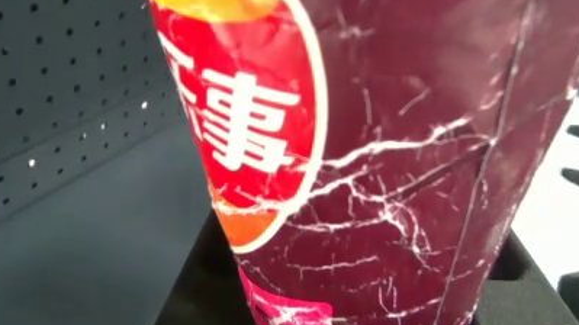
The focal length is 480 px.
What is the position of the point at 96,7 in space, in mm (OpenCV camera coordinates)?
(-147, -119, 368)

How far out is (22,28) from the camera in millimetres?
325

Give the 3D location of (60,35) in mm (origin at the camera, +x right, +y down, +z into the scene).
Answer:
(-167, -93, 352)

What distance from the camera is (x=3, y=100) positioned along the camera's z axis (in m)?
0.338

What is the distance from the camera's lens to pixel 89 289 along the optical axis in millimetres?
356

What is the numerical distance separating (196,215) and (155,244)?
0.160 feet

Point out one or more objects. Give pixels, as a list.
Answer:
- can [424, 110]

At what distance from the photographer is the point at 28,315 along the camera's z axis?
1.086 feet

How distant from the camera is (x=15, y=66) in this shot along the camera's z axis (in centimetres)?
33.4

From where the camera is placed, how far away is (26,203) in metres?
0.396

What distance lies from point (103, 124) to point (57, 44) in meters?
0.096

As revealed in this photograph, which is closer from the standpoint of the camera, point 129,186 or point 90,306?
point 90,306

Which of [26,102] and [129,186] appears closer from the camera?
[26,102]

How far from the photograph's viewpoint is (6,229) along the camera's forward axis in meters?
0.377

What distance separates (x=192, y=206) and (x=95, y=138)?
0.106 metres

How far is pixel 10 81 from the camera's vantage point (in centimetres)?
34.0

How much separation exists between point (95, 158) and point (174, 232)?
10.6 centimetres
